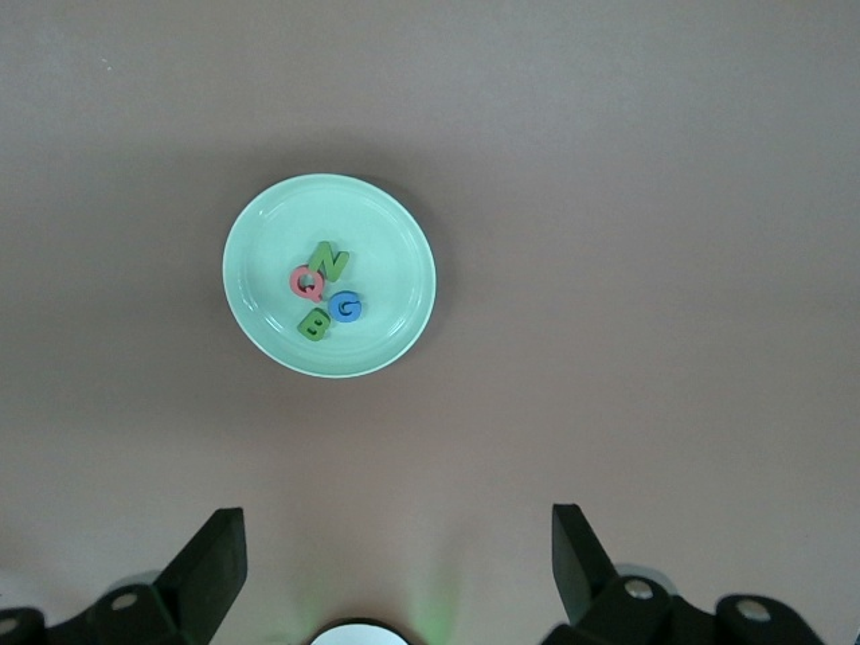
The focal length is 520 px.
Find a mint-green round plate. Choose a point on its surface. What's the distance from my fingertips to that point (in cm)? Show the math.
Where the fingertips would meet: pixel (398, 513), depth ≈ 16.4 cm
Mint-green round plate: pixel (305, 211), depth ≈ 48.0 cm
Ahead = object depth − fingertip depth = 48.0 − 16.4 = 31.6 cm
Right of the fingertips ≈ -10.7 cm
Down from the fingertips ≈ -16.4 cm
Straight-line distance = √(ahead² + right² + down²) = √(31.6² + (-10.7)² + (-16.4)²) = 37.2 cm
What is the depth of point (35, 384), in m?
0.550
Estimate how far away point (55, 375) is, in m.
0.545
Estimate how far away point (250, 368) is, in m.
0.544
